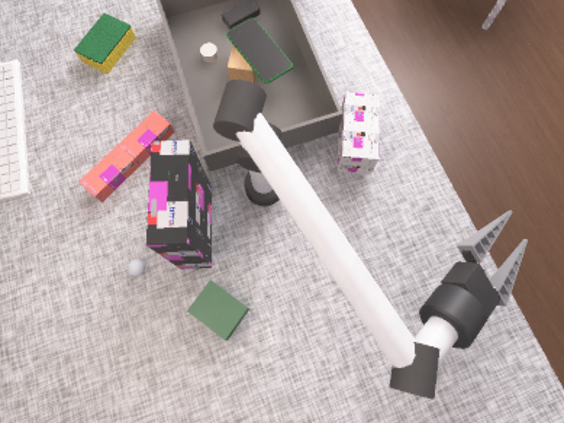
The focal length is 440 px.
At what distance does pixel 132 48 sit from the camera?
913 millimetres

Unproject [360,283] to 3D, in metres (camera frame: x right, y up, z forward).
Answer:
(0.094, -0.086, 0.545)

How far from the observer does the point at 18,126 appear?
33.37 inches

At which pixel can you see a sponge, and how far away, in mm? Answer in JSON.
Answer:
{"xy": [105, 42], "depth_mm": 869}

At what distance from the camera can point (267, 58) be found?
2.736 ft

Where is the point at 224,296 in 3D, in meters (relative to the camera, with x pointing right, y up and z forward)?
(-0.095, -0.138, 0.734)

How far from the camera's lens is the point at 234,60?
842 mm

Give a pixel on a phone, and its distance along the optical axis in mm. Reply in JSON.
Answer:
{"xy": [260, 51], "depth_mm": 838}

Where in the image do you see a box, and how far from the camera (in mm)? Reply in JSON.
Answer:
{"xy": [126, 157], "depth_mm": 805}

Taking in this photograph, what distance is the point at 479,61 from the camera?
178.7cm

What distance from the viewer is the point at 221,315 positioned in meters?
0.726

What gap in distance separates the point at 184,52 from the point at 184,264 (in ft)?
1.486

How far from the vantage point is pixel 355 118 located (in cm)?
78.4

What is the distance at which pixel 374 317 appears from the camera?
549mm

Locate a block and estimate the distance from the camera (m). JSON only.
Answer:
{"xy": [218, 310], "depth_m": 0.728}

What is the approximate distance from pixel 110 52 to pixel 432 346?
0.781 meters
